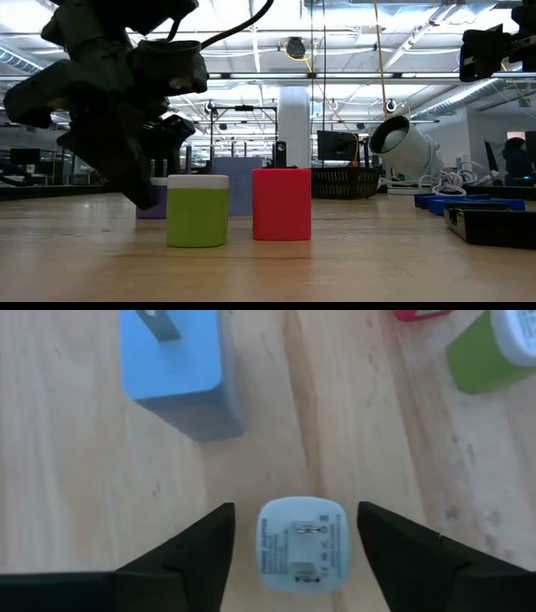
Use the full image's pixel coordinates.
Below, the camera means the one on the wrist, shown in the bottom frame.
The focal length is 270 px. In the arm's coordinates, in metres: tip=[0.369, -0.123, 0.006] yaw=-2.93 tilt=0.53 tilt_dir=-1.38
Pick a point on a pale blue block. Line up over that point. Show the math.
Pale blue block: at (178, 367)
Spot straight below the gripper: (293, 511)
Error right in the picture ≈ -0.034 m
Error up in the picture ≈ 0.036 m
Picture right, in the arm's axes = (cos(yaw), sin(yaw)) = (cos(-2.93), sin(-2.93)) = (-0.978, -0.210)
Picture up, in the arm's axes = (-sin(yaw), cos(yaw)) = (0.210, -0.978)
Move = error right × picture right + error up × picture up = -0.034 × (-0.978, -0.210) + 0.036 × (0.210, -0.978) = (0.041, -0.028) m
Target = tip + move = (0.369, -0.123) + (0.041, -0.028) = (0.410, -0.151) m
Length of the move = √(0.041² + (-0.028)²) = 0.050 m
Already lined up (within 0.02 m)? 0.050 ≥ 0.02, so no
